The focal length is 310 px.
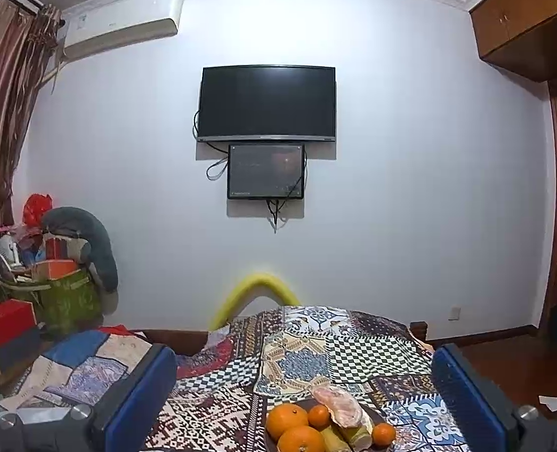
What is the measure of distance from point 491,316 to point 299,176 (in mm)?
1663

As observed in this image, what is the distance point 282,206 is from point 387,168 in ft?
2.051

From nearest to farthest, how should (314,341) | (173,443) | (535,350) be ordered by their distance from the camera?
(173,443), (314,341), (535,350)

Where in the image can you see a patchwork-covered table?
[205, 437]

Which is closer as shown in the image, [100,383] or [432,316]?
[100,383]

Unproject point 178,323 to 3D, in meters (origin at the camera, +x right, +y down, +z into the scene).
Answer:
(-0.601, 0.559, 1.685)

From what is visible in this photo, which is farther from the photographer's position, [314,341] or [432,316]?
[432,316]

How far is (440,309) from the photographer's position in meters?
1.723

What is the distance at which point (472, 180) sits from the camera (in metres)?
1.643

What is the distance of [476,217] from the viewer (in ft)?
5.462

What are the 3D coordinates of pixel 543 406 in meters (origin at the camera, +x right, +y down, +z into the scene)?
(1.360, 0.895, 0.921)

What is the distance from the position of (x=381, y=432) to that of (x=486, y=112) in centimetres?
206.3

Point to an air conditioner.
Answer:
[125, 20]

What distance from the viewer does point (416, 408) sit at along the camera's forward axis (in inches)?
17.15

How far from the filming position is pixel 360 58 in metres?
1.578

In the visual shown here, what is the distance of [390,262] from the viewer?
1683 millimetres

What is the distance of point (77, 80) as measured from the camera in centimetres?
156.6

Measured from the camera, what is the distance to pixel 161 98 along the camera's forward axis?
62.50 inches

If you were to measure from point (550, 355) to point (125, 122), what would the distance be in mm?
3172
